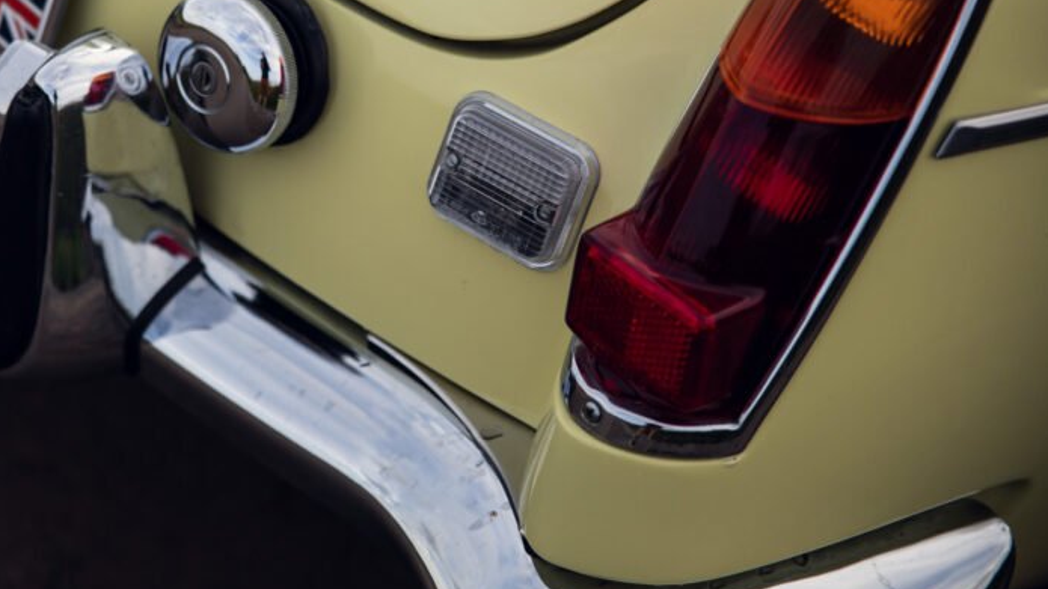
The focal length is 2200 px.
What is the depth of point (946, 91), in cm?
68.9
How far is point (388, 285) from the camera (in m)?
0.796
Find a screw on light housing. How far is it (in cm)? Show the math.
Position in the image: (513, 180)
Endpoints: (451, 121), (572, 238)
Size in the image = sqrt((572 - 451)^2 + (238 - 121)^2) = 168 px
True size: about 5.8 cm
Depth = focal length * true size / size in the image = 2200 * 5.8 / 168 = 76.0 cm
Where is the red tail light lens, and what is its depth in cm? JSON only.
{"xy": [784, 137], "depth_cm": 70.0}
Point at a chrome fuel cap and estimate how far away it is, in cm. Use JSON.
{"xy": [242, 65], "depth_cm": 77.9}
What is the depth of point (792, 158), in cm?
70.1
